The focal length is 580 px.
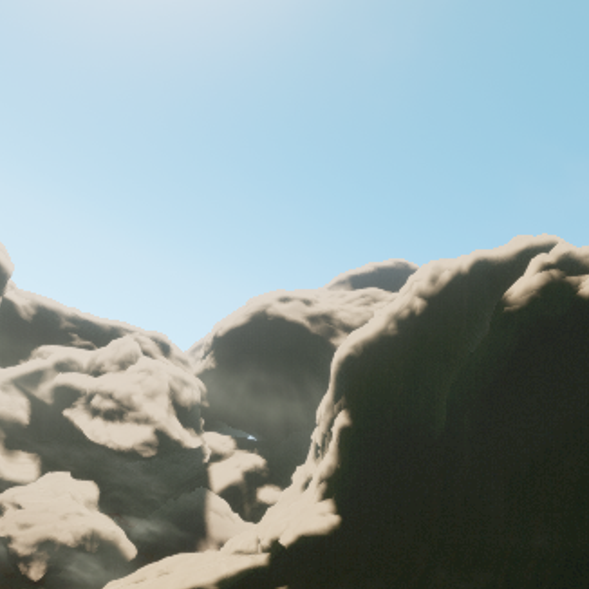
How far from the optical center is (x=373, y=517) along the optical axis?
33.0 metres

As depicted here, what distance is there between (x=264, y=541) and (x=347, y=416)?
8560mm

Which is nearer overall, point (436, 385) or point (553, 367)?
point (553, 367)

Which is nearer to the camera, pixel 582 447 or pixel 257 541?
pixel 582 447

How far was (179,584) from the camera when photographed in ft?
99.5

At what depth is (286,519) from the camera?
3423cm

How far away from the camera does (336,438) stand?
116 ft

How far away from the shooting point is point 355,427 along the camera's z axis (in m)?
34.4

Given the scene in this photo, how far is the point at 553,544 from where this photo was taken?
3233cm

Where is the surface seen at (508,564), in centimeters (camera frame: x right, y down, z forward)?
(1122, 1431, 3172)

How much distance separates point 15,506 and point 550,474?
58.2 metres

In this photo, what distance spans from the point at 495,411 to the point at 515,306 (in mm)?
5512

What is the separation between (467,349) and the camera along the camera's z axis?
34.5m

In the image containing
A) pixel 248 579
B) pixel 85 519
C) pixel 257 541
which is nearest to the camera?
pixel 248 579

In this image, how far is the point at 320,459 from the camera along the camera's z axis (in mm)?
39809

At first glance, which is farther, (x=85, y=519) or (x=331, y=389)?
(x=85, y=519)

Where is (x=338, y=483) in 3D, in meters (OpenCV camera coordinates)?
(2.49, 11.12, 34.53)

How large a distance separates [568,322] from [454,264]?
284 inches

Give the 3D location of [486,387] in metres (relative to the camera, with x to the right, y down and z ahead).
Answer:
(9.79, 4.79, 30.55)

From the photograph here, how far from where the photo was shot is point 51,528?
62427 millimetres

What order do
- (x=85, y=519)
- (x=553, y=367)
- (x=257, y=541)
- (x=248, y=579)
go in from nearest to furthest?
(x=553, y=367), (x=248, y=579), (x=257, y=541), (x=85, y=519)

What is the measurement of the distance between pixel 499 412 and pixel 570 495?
542cm

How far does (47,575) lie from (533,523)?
165 ft
